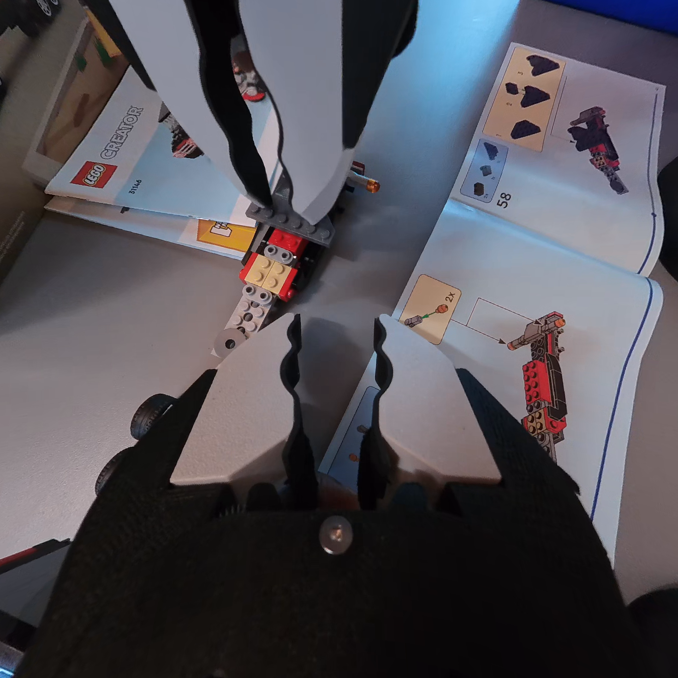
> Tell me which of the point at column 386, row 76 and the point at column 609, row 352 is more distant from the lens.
I think the point at column 386, row 76.
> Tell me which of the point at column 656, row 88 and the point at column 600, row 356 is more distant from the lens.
I think the point at column 656, row 88.
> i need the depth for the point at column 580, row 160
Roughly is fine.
Estimated at 20 centimetres.
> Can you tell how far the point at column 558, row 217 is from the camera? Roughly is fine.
The point at column 558, row 217 sits about 18 centimetres away.
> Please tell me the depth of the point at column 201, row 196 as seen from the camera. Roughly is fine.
The point at column 201, row 196 sits about 18 centimetres away.
